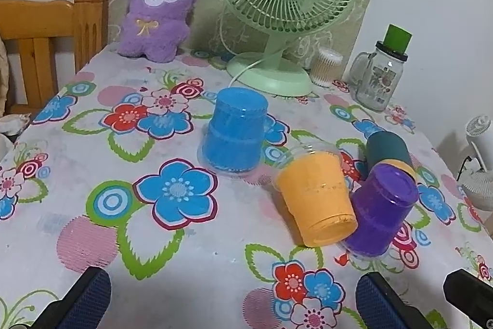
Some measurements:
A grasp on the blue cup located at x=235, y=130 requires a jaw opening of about 0.060 m.
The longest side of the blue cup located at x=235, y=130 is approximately 0.093 m.
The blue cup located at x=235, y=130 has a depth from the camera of 0.296 m.
